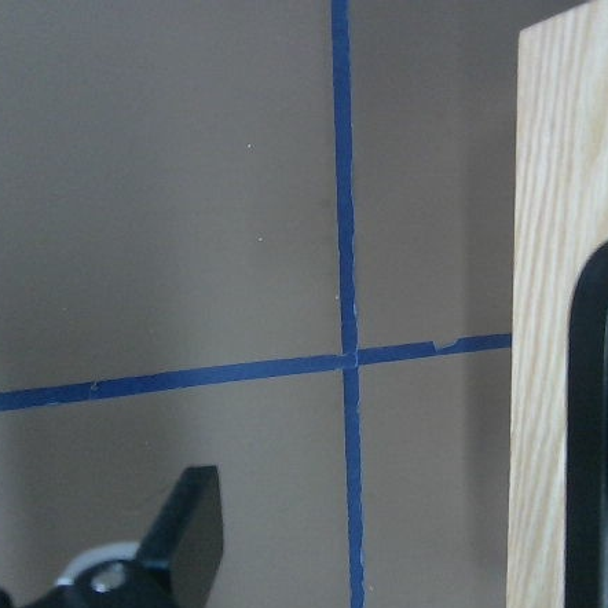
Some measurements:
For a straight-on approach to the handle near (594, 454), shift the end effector 1.4 inches to the right and 0.7 inches up.
